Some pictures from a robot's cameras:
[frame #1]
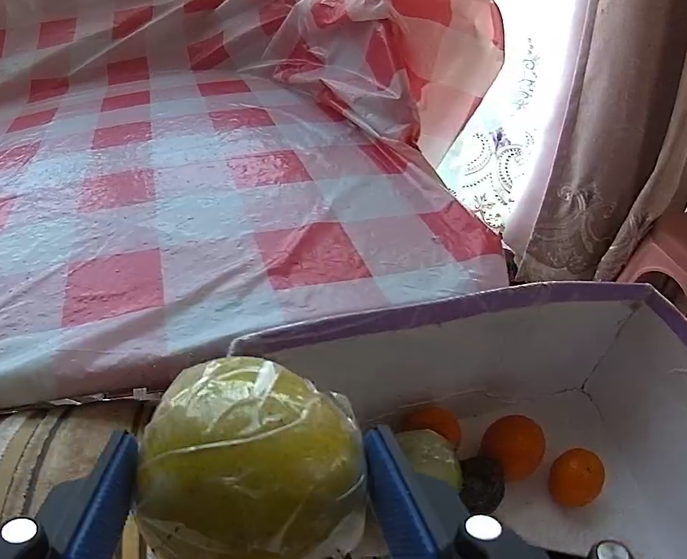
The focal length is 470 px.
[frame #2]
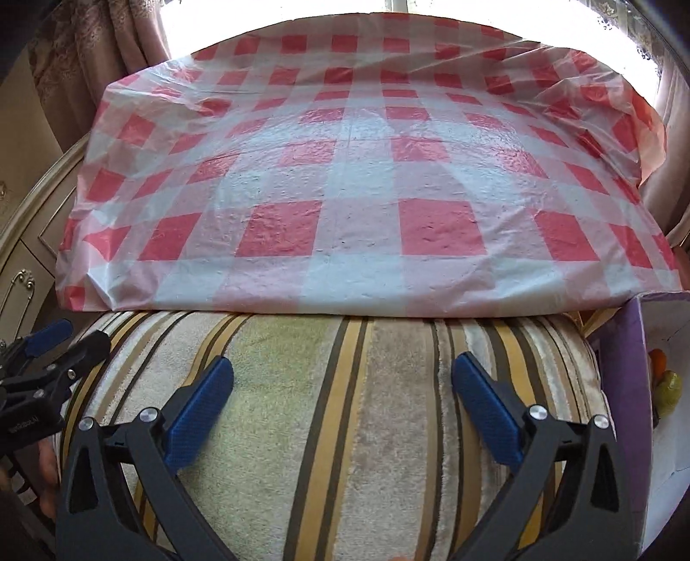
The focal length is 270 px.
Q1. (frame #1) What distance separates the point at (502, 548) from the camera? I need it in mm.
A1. Its depth is about 70 millimeters.

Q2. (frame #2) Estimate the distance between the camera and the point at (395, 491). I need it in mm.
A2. It's roughly 69 millimeters from the lens.

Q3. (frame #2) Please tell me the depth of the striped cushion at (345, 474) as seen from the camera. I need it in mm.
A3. Its depth is about 75 millimeters.

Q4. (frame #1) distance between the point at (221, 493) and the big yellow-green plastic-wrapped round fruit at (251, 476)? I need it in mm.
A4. ~7 millimeters

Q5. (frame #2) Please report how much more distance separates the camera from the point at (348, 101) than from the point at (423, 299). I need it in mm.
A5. Roughly 197 millimeters.

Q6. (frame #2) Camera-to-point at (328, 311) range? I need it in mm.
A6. 144 millimeters or so.

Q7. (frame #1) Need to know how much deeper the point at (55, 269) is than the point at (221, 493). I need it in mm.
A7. My estimate is 151 millimeters.

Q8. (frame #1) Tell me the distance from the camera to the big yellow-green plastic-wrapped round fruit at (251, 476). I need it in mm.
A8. 89 millimeters or so.

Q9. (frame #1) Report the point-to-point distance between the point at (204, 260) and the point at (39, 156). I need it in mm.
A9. I get 241 millimeters.

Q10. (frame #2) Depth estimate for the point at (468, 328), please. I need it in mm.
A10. Depth: 132 millimeters.

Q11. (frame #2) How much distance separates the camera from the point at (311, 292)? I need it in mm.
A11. Roughly 151 millimeters.

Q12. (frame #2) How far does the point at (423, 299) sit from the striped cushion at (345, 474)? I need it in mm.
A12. roughly 98 millimeters

